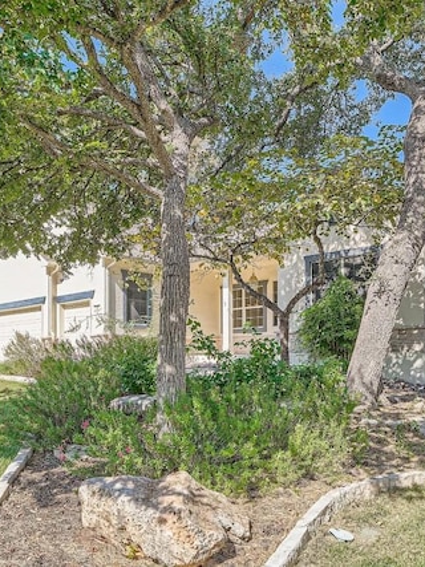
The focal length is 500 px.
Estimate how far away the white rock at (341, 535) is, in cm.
383.0
